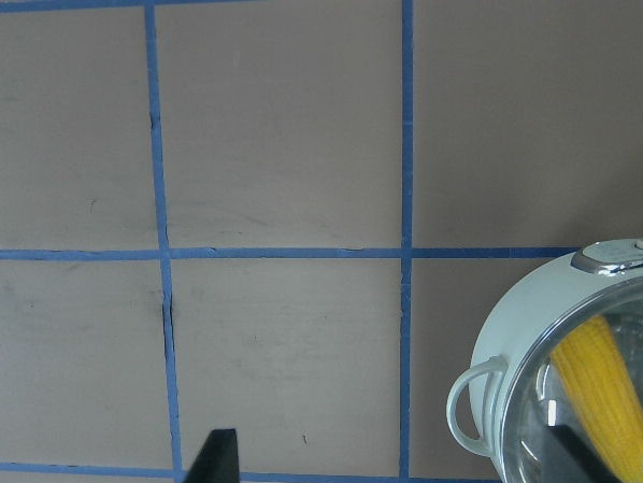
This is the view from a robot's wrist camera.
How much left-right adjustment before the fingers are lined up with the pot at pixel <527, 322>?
12.2 cm to the right.
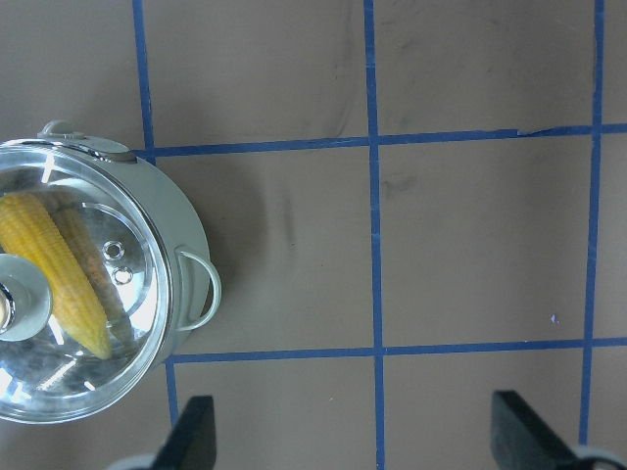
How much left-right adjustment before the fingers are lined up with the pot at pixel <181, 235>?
13.4 cm to the left.
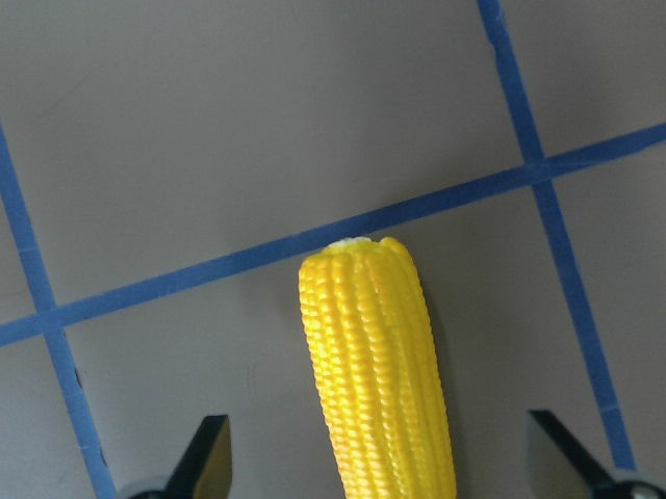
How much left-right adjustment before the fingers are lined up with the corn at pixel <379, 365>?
0.4 cm to the right.
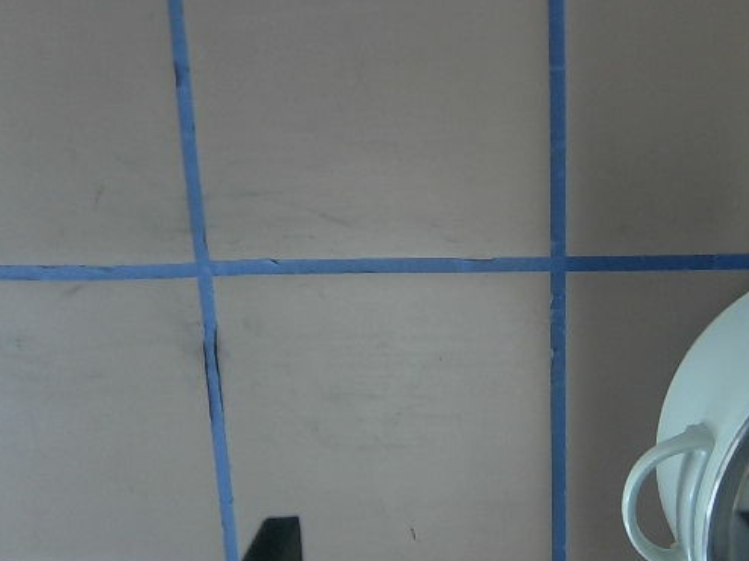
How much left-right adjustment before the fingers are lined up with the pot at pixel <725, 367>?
12.6 cm to the right.
